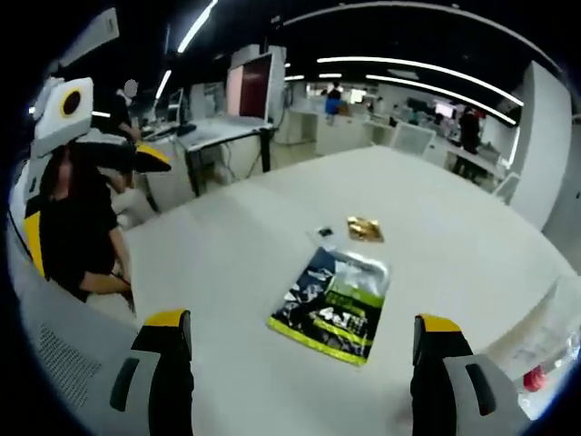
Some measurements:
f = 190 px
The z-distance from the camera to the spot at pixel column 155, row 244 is 0.291 m.
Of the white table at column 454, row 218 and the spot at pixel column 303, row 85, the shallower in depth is the white table at column 454, row 218.
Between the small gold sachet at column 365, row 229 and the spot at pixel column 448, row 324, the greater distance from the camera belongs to the small gold sachet at column 365, row 229.
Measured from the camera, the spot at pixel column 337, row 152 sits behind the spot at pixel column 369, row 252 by 2.312 m.
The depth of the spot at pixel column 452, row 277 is 0.244 m.
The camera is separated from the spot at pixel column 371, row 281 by 0.249 m.
